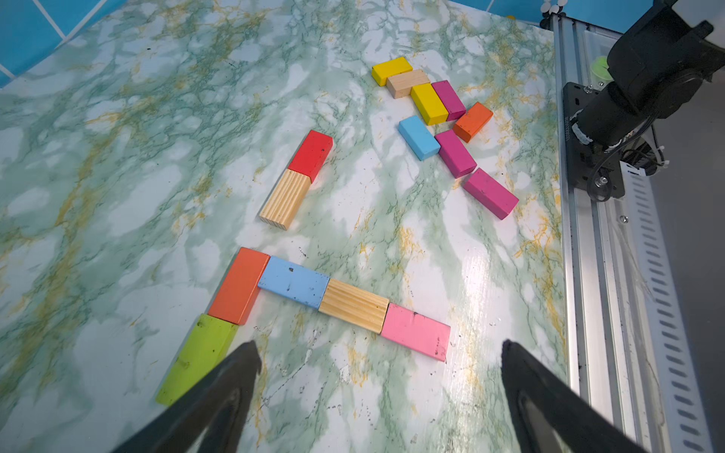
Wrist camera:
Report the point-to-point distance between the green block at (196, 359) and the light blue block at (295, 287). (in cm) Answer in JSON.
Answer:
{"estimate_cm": 8.8}
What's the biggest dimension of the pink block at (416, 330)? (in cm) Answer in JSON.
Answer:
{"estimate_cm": 6.0}
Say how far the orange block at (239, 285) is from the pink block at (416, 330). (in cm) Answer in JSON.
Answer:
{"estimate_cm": 16.4}
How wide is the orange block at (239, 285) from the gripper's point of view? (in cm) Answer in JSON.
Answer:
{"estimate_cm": 3.4}
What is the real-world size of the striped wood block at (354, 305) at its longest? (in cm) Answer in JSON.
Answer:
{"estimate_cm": 6.0}
